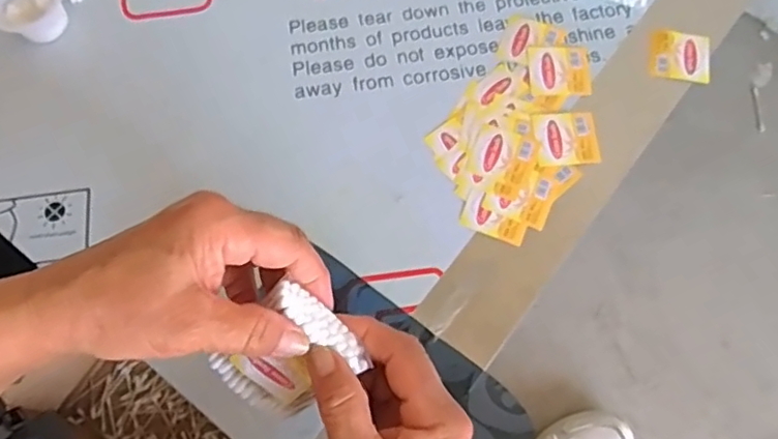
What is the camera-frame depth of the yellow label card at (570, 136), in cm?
43.9
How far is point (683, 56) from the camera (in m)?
0.46
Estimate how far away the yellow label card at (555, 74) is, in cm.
45.8
